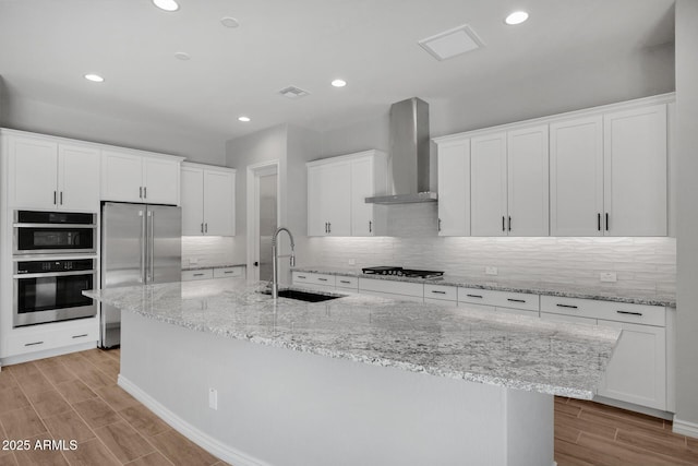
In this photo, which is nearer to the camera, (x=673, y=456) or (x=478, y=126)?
(x=673, y=456)

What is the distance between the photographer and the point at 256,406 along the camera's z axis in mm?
2111

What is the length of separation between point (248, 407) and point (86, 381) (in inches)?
91.4

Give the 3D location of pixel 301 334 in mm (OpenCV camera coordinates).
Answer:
(-201, 430, 1658)

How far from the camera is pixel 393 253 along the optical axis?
4.92 metres

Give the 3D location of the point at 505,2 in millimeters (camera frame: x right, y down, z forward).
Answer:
(1028, -1511, 2566)

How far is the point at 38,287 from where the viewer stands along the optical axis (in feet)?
13.5

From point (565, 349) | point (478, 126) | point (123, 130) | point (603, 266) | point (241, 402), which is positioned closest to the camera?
point (565, 349)

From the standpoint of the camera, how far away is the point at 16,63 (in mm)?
3492

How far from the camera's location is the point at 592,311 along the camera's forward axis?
2953 mm

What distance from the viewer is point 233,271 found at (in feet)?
19.2

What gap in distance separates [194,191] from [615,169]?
198 inches

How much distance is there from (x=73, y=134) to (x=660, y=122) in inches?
237

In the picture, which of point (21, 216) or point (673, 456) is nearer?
point (673, 456)

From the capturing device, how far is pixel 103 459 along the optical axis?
2.31 m

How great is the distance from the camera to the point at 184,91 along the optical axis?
4.14m

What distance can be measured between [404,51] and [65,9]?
245 cm

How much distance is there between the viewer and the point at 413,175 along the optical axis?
444cm

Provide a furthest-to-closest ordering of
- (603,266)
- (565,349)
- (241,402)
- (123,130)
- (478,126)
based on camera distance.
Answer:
(123,130)
(478,126)
(603,266)
(241,402)
(565,349)

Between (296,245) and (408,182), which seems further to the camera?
(296,245)

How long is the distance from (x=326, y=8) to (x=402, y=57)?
94cm

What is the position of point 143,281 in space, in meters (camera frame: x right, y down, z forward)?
(-2.50, 0.58, 4.75)

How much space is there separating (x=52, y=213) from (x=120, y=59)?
193 centimetres
